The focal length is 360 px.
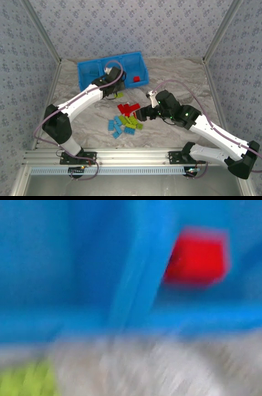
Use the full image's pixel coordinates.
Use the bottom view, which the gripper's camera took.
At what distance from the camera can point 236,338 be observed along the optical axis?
1.064ft

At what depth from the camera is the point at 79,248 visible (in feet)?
0.90

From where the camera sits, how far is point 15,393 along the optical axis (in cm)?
23.2

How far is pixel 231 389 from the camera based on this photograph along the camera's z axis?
1.005 feet

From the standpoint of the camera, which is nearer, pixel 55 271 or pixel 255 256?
pixel 55 271

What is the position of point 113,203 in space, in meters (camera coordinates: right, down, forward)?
(-0.011, -0.053, 0.210)

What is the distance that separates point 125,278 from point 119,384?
0.10 meters

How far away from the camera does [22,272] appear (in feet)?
0.87

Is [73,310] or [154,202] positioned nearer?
[154,202]

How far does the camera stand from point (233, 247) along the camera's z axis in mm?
346

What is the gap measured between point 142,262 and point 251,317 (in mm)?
111

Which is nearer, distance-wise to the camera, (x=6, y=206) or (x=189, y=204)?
(x=6, y=206)

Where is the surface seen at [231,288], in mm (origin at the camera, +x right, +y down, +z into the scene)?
(87, -7, 334)

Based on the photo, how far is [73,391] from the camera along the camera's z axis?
0.842 feet

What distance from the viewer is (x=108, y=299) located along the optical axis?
0.716ft

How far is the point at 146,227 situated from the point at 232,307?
0.352 ft

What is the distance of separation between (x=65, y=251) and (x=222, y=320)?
0.13m

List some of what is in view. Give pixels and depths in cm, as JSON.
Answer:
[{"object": "blue tray", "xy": [4, 320], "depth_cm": 19.9}]
